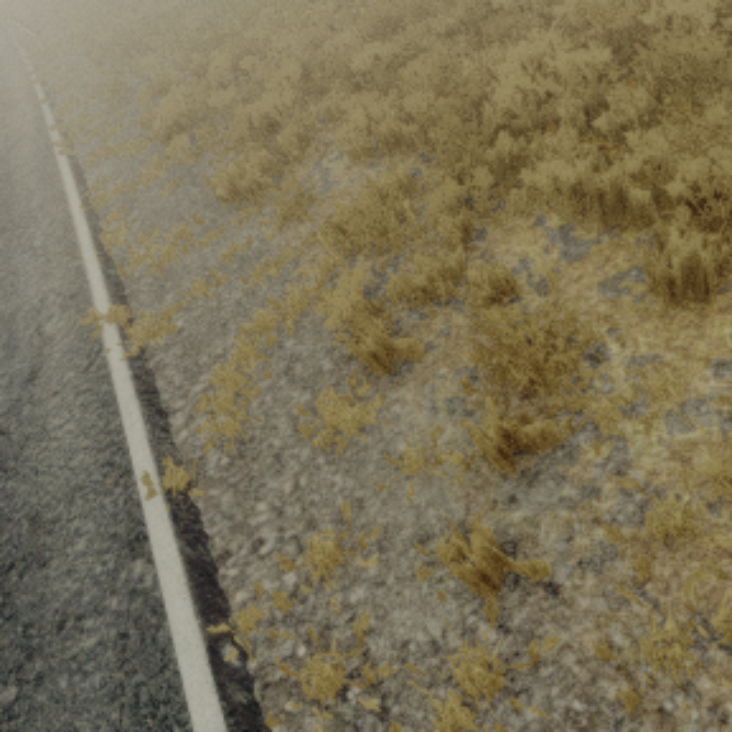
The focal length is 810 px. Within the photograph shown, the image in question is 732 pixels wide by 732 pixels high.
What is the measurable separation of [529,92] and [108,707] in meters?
5.58

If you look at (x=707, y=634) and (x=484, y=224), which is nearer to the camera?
(x=707, y=634)

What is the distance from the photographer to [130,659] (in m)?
4.99

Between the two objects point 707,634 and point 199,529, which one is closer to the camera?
point 707,634

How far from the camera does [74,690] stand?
502 cm

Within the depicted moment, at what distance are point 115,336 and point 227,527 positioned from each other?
10.7 ft

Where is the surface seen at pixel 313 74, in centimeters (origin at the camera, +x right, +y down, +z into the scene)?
(-68, -380, 1009)

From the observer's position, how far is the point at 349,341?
619 cm

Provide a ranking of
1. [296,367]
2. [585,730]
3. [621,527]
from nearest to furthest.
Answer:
1. [585,730]
2. [621,527]
3. [296,367]

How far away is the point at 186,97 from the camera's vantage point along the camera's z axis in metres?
12.8

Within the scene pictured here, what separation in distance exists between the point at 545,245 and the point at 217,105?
6726 millimetres

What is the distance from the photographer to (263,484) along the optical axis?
5.70 metres

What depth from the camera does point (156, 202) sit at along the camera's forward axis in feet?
34.8

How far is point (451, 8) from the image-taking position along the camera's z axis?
9.03 metres

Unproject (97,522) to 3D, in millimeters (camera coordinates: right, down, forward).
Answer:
(-1974, 1101, 6042)

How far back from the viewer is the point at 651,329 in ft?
16.1

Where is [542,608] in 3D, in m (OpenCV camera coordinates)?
(0.79, 1.07, 4.16)

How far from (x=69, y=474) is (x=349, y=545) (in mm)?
2858

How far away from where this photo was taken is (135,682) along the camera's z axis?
4.86 m

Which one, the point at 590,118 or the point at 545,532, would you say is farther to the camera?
the point at 590,118

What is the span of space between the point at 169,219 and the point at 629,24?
18.8 feet

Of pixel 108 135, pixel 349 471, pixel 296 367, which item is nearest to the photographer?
pixel 349 471

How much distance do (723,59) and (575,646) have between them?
4.11 meters
